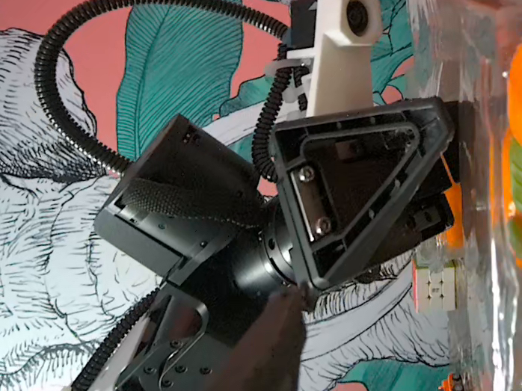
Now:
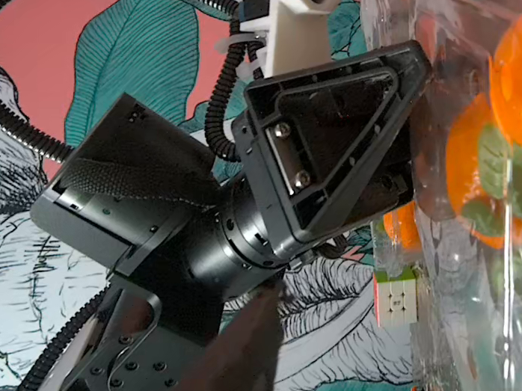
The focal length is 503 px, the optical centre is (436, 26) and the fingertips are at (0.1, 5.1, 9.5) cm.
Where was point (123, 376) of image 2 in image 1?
[173, 377]
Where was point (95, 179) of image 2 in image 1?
[152, 199]
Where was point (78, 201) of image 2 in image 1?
[136, 216]
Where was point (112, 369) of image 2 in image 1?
[163, 370]
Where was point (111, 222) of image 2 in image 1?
[165, 235]
